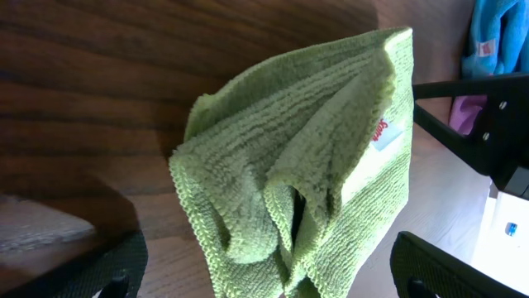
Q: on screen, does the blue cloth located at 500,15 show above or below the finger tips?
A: The blue cloth located at 500,15 appears above the finger tips in the shot.
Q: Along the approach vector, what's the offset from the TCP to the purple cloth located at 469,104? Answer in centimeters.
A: 26.3 centimeters along the approach axis.
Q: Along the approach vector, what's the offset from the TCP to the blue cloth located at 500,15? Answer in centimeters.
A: 31.1 centimeters along the approach axis.
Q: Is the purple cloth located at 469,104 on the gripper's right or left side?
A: That's right.
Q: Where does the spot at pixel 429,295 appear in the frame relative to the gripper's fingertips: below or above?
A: The spot at pixel 429,295 appears below the gripper's fingertips in the frame.
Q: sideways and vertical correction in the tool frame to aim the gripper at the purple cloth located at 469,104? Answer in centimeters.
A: Move the gripper 26.1 centimeters to the right and 2.7 centimeters down.
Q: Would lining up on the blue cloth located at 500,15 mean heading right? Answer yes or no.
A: Yes.
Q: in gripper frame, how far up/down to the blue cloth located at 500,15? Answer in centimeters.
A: The gripper's vertical error to the blue cloth located at 500,15, expressed in its own frame, is 7.6 centimeters up.
